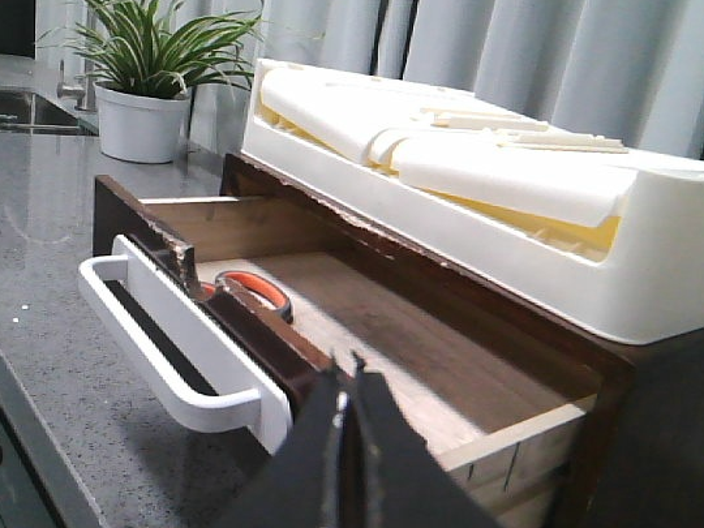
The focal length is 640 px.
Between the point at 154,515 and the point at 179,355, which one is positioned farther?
the point at 154,515

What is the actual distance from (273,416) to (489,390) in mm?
182

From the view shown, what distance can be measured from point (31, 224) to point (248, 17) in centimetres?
57.6

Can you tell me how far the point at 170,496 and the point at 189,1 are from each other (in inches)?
44.08

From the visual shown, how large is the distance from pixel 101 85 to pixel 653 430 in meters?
1.078

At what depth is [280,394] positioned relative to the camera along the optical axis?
240 millimetres

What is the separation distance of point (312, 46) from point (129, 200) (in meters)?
0.693

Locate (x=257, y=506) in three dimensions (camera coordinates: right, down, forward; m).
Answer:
(-0.011, 0.028, 0.074)

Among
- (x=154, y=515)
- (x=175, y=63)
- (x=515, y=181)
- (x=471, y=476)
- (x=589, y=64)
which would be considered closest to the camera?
(x=471, y=476)

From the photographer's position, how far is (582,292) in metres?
0.269

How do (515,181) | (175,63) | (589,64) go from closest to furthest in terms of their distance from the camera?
1. (515,181)
2. (589,64)
3. (175,63)

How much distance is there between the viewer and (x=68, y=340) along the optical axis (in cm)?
54.6

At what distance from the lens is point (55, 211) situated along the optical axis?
2.661 feet

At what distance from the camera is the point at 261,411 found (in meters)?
0.248

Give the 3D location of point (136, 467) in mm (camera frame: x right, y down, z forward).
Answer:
(-141, 133, 425)

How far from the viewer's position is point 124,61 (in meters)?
1.116

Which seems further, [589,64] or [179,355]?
[589,64]

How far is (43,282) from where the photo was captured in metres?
0.631

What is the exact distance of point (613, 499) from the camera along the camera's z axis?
0.280m

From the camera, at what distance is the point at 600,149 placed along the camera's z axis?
41.9cm

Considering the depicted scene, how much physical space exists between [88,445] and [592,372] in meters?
0.330

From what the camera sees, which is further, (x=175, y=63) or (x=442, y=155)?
(x=175, y=63)

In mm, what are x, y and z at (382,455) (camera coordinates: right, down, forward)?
(4, 25, 84)
